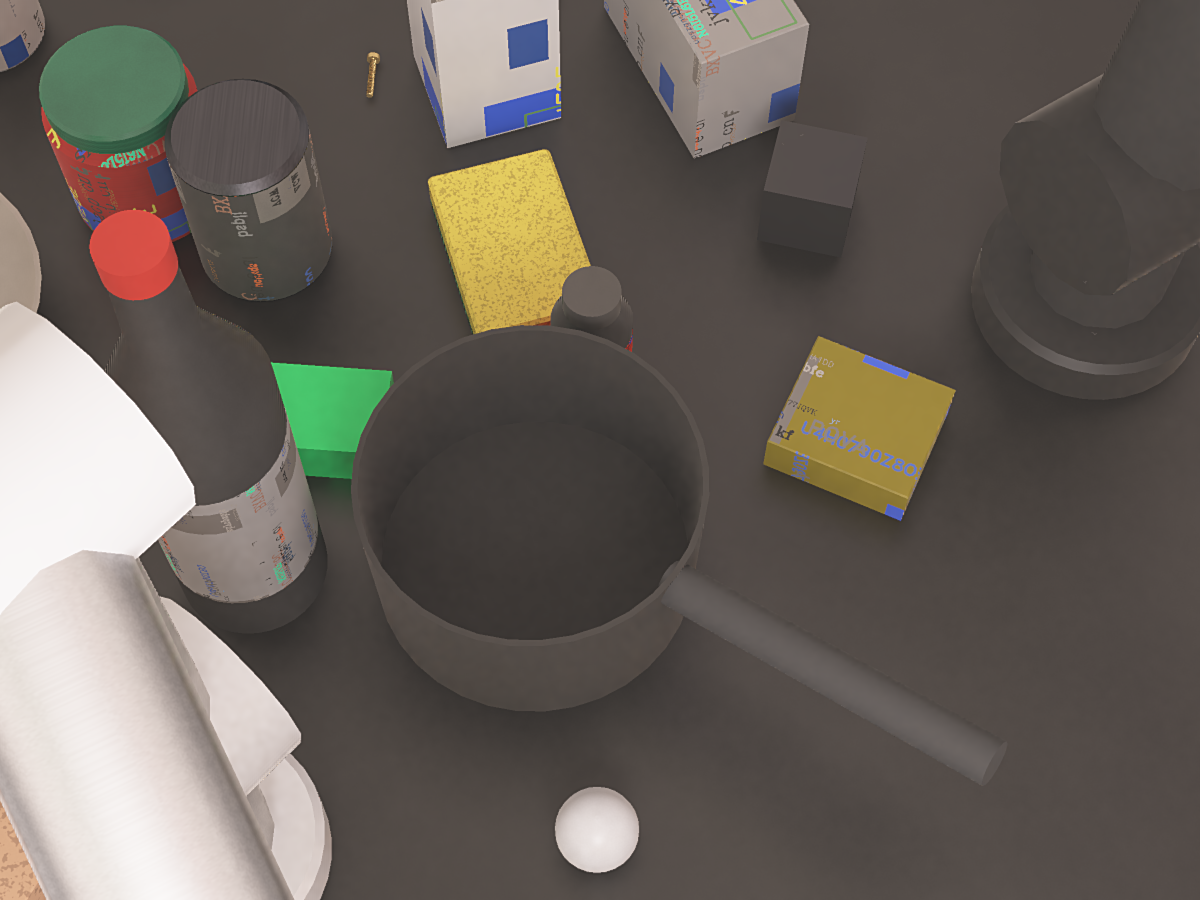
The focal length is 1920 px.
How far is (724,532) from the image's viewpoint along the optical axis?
1.00m

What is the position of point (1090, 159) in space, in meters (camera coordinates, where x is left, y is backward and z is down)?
(-0.228, -0.892, -0.135)

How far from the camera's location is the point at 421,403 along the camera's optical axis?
3.164 feet

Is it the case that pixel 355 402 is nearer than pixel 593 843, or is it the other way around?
pixel 593 843

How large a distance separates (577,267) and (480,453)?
11.8cm

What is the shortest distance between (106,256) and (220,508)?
160 mm

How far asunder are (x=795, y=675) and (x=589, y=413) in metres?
0.21

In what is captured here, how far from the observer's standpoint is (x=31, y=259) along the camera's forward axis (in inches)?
40.59

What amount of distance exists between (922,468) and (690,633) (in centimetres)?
15.1

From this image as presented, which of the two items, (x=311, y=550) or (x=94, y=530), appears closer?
(x=94, y=530)

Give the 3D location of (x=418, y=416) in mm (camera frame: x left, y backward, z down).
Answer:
(92, -971, -17)

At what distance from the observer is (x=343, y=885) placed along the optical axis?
3.005 ft

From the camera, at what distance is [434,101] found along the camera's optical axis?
1108mm

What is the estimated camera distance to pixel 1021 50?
1148 millimetres

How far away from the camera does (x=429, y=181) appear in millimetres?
1075

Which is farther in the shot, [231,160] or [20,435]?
[231,160]

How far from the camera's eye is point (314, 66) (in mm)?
1140

